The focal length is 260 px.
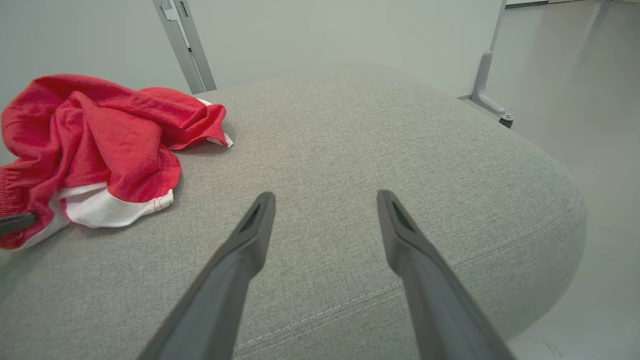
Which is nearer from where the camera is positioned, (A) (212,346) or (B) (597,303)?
(A) (212,346)

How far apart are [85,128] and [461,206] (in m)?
0.367

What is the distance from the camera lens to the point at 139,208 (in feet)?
0.764

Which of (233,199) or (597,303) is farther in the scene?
(597,303)

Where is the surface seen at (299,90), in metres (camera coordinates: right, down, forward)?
(-0.035, -0.151, 0.437)

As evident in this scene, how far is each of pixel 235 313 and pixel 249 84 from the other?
50.0 centimetres

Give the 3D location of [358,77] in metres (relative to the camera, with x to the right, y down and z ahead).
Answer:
(0.070, -0.190, 0.477)

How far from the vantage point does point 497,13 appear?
87.3 cm

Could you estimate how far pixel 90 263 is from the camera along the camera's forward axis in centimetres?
20.9

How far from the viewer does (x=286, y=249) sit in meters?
0.215

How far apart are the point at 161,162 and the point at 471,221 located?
12.27 inches

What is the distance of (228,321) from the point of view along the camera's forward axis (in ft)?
0.213

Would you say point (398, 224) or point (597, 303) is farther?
point (597, 303)

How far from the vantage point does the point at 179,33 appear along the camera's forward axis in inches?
26.42

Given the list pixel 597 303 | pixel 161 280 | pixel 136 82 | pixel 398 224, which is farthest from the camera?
pixel 136 82

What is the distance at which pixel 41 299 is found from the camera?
0.190m

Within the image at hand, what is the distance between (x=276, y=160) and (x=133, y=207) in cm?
14.3

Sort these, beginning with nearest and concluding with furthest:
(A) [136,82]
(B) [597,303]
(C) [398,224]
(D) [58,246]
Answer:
(C) [398,224] → (D) [58,246] → (B) [597,303] → (A) [136,82]

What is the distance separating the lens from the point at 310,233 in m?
0.224

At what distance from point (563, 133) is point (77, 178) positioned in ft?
4.405

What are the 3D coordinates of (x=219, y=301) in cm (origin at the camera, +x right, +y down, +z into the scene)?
(-2.5, 3.0, 6.4)

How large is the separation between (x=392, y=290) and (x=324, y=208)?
88mm

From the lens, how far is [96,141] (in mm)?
233
